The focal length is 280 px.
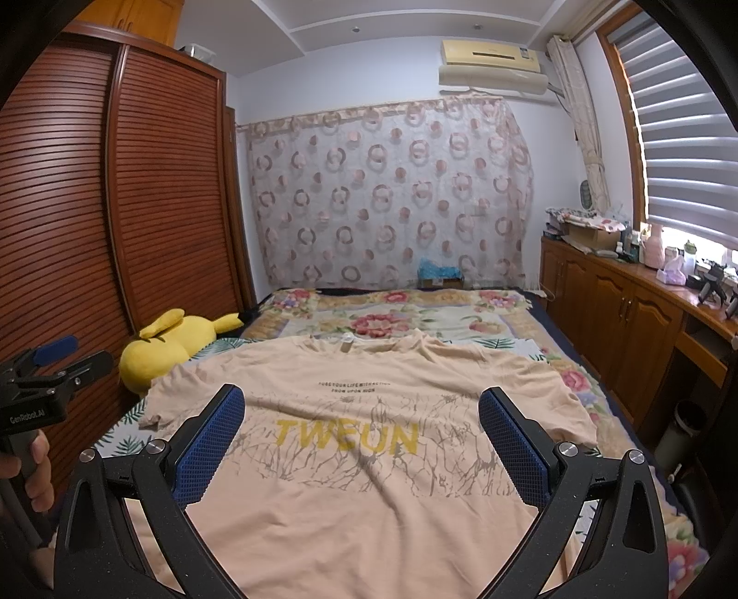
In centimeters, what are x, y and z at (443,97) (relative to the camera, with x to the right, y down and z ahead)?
(63.5, -158.7, 167.6)

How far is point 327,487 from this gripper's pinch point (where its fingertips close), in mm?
188

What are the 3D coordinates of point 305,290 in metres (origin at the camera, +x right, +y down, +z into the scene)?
(-0.326, -0.084, 1.652)

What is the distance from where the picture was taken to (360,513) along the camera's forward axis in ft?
0.690

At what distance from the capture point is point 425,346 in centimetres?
47.5

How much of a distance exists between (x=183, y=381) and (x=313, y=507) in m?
0.333

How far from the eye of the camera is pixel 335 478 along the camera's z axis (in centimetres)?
25.3

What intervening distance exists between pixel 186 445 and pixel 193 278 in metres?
1.245

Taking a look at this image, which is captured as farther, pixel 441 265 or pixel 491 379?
pixel 441 265

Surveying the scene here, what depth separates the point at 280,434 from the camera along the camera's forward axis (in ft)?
1.049

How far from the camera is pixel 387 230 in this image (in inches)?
84.02

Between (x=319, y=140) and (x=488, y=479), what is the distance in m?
2.321

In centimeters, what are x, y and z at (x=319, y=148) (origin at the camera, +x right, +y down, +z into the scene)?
(-32.5, -123.8, 198.2)

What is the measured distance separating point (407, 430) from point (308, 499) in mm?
140

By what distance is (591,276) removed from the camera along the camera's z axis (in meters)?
1.249

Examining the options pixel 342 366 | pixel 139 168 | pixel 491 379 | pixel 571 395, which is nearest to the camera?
pixel 571 395

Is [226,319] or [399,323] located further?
[399,323]

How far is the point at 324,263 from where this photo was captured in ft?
7.552

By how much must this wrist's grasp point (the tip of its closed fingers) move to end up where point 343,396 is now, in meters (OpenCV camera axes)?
(-0.025, 0.091, 0.256)

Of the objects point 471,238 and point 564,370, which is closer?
point 564,370

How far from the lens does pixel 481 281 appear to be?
2082 mm

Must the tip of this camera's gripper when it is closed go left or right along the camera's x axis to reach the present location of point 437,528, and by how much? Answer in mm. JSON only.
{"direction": "right", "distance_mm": 65}

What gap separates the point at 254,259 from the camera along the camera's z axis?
237.6 cm

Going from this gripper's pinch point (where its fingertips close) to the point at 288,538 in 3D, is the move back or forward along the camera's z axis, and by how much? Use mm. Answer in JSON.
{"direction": "forward", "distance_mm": 54}

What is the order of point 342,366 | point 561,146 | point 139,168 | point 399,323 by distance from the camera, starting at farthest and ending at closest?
point 561,146, point 399,323, point 139,168, point 342,366

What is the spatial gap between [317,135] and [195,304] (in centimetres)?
162.3

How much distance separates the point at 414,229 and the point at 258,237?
52.00 inches
